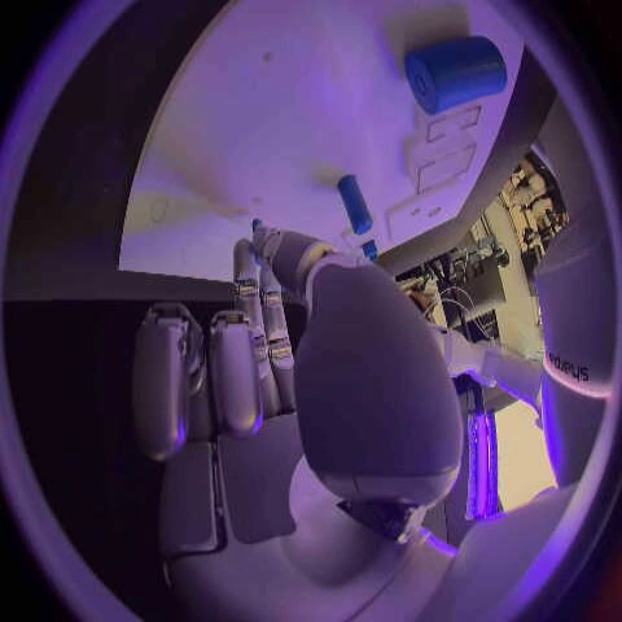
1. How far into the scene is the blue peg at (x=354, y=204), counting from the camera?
0.117 metres
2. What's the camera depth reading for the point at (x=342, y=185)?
0.124 metres
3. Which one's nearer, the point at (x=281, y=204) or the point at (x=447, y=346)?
the point at (x=281, y=204)
